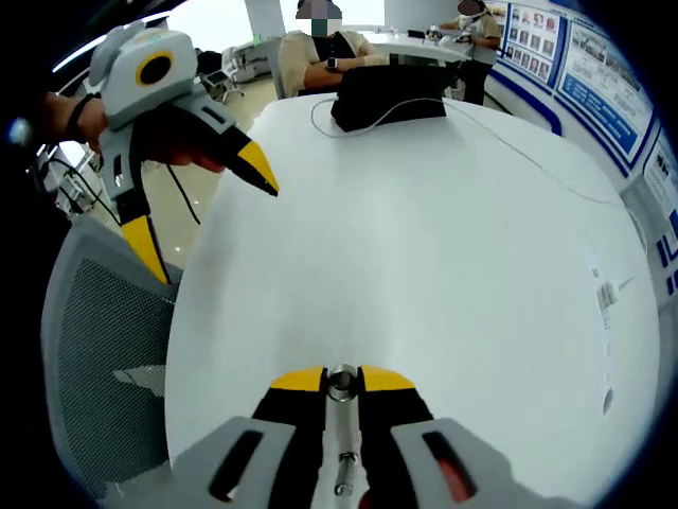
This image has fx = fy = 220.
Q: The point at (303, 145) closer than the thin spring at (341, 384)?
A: no
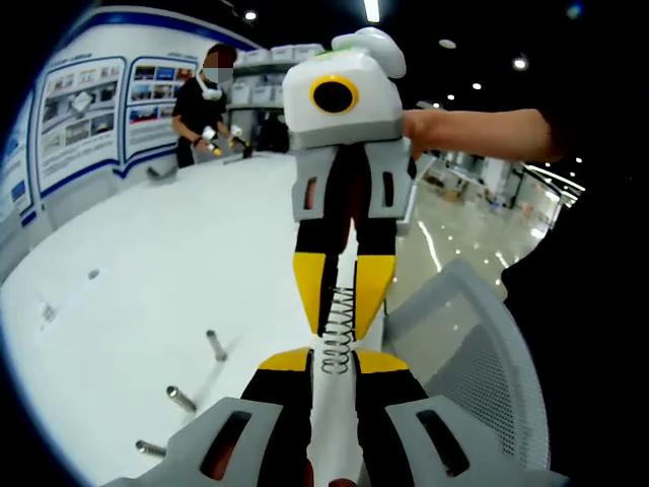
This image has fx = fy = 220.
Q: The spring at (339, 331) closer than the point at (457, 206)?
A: yes
